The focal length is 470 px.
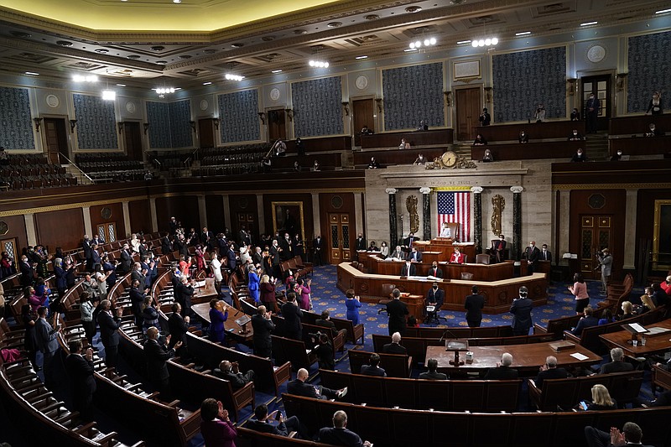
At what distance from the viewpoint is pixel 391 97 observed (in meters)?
20.7

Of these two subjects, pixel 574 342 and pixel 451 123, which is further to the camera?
pixel 451 123

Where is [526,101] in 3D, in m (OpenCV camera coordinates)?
(7.33, -4.70, 18.23)

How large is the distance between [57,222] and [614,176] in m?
19.6

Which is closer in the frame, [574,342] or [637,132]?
[574,342]

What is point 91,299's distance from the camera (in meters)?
11.9

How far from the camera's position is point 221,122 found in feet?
83.3

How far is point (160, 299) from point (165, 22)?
10.5 metres

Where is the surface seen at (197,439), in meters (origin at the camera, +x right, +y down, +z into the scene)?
(-1.96, 3.07, 6.73)

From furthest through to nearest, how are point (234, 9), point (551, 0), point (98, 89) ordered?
1. point (98, 89)
2. point (234, 9)
3. point (551, 0)

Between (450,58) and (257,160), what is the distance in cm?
999

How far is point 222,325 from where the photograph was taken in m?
9.68

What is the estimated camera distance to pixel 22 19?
46.8ft

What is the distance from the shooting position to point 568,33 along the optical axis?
1711cm

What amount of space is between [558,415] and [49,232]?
18443mm

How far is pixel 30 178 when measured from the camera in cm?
1869

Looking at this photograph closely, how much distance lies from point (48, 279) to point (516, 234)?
14.5 m

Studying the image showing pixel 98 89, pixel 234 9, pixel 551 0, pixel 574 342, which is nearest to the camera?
pixel 574 342

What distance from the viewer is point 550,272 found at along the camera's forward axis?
49.8 feet

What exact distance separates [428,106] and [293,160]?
6267 millimetres

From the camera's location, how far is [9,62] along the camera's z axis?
747 inches

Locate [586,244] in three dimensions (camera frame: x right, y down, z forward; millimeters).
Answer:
(8058, 673, 15227)

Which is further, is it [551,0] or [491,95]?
[491,95]
